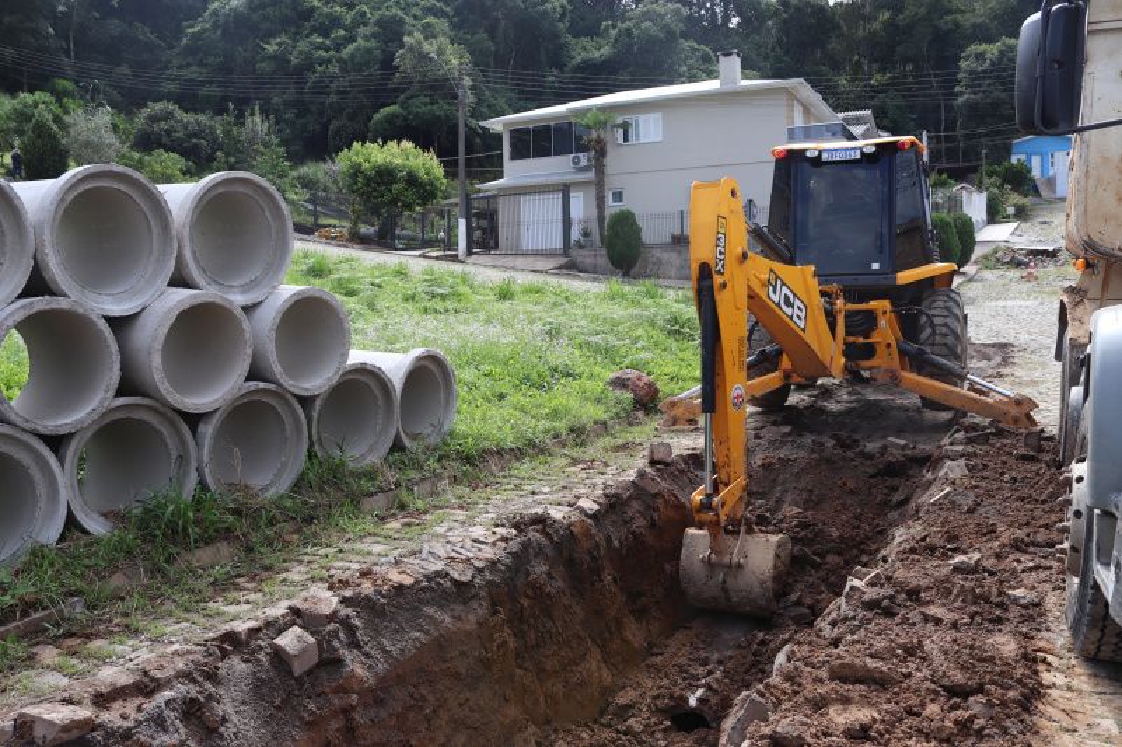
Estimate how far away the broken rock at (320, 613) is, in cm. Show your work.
Edge pixels: (296, 608), (339, 608)
Real size ~ 21.7 cm
Size in the image = 339 - 296 = 43 px
Focal length ~ 1010 px
Depth = focal length * real size / size in the image = 1010 * 21.7 / 43 = 509.7 cm
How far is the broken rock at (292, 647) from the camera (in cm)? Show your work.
Edge pixels: (285, 630), (312, 668)
Real size ~ 21.9 cm
Size in the image = sqrt((312 - 285)**2 + (668 - 630)**2) = 47 px
Depth = focal length * real size / size in the image = 1010 * 21.9 / 47 = 470.6 cm
